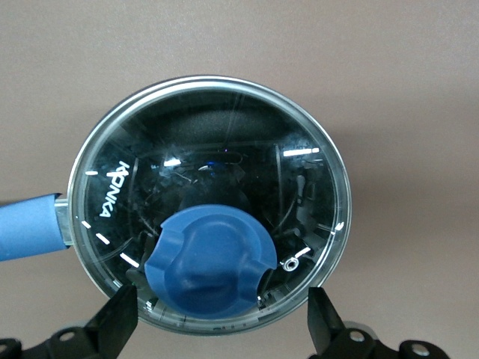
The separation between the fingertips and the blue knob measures 36 mm.
